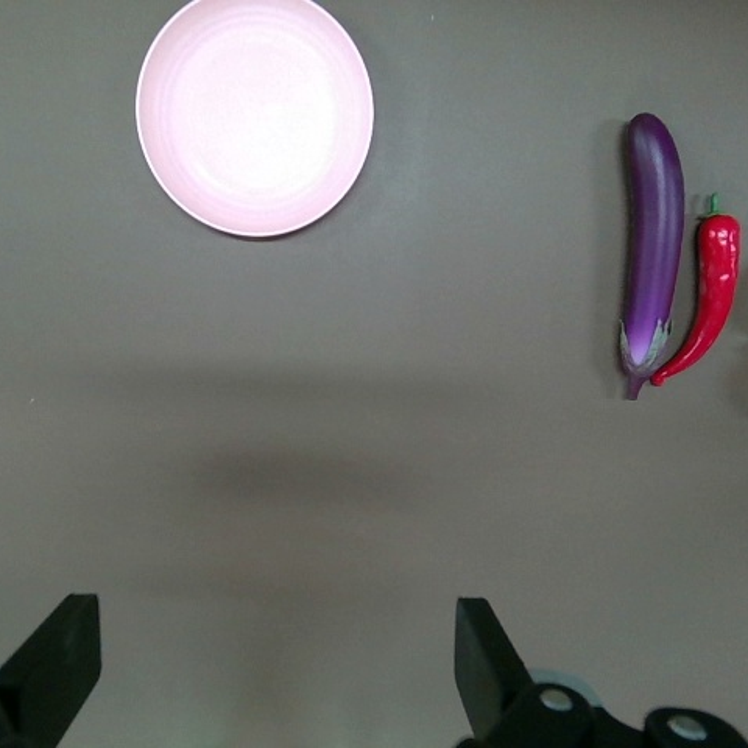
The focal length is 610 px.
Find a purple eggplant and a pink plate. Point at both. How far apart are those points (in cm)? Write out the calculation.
Purple eggplant: pixel (653, 162), depth ≈ 50.2 cm
Pink plate: pixel (253, 89), depth ≈ 51.1 cm
Gap across the image ≈ 34.3 cm
Depth gap = 51.1 − 50.2 = 0.9 cm
Distance = √(gap across the image² + depth gap²) = √(34.3² + 0.9²) = 34.3 cm
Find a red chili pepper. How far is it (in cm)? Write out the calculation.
Position in the image: (720, 229)
Opposite edges: (681, 371), (730, 216)
Apparent span = √((730 − 681)² + (371 − 216)²) = 163 px
True span ≈ 14.1 cm
Distance = focal length × true span / apparent span = 610 × 14.1 / 163 = 52.8 cm
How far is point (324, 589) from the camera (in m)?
0.615
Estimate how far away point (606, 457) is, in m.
0.589
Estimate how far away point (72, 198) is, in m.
0.535
